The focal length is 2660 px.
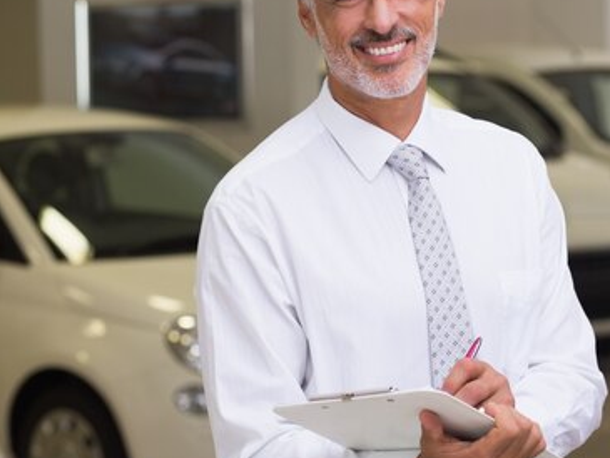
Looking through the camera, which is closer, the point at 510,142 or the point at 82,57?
the point at 510,142

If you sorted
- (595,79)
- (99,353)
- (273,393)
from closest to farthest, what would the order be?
(273,393)
(99,353)
(595,79)

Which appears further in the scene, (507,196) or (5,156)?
(5,156)

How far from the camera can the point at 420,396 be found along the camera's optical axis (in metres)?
3.01

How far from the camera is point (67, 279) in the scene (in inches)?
358

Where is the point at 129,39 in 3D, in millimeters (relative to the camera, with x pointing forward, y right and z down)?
(15057, -993, -1073)

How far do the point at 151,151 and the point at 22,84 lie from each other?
831 centimetres

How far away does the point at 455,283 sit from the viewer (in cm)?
343

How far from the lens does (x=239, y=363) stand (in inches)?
130

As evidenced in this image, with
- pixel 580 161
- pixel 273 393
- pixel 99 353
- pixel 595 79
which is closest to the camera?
pixel 273 393

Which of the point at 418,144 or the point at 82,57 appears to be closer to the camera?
the point at 418,144

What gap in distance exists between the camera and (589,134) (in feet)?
52.8

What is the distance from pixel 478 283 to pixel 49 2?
471 inches

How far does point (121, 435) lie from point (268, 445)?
5.49 metres

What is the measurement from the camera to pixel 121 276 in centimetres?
903

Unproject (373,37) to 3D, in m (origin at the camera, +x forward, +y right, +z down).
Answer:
(3.35, 0.09, -0.24)

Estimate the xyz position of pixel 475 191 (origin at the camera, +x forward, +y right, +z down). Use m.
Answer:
(3.58, 0.23, -0.05)

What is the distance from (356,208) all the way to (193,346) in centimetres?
513

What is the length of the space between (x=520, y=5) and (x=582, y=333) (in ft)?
75.0

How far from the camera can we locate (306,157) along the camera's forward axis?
11.4ft

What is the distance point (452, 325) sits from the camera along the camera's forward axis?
3414mm

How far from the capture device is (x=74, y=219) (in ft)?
31.6

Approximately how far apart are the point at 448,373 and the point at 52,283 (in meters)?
5.83
